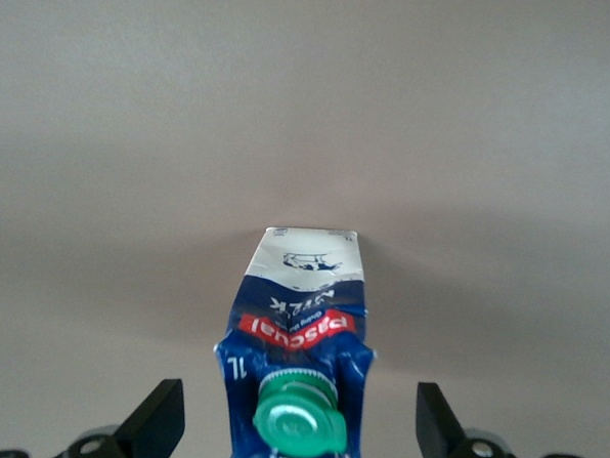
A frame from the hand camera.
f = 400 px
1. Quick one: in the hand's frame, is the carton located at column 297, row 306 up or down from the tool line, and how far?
Up 0.027 m.
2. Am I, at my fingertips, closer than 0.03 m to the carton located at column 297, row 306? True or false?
False.
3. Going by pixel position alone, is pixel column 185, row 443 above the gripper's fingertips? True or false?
False.
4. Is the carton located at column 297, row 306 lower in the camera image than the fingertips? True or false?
False.
